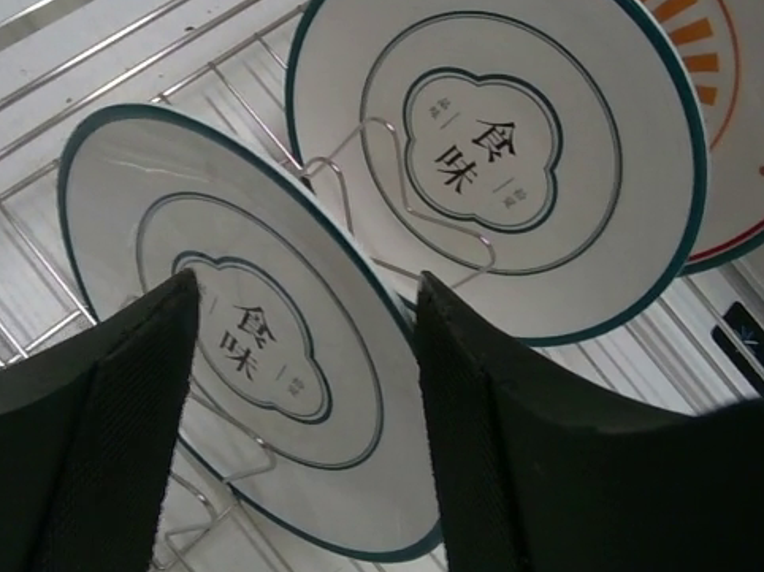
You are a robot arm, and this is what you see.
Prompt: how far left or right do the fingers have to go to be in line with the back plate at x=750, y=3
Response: Just about 5.7 inches right.

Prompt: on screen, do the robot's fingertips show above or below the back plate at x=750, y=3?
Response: The robot's fingertips appear below the back plate at x=750, y=3 in the 2D image.

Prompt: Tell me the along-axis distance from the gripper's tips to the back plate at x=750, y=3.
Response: Roughly 4.1 inches.

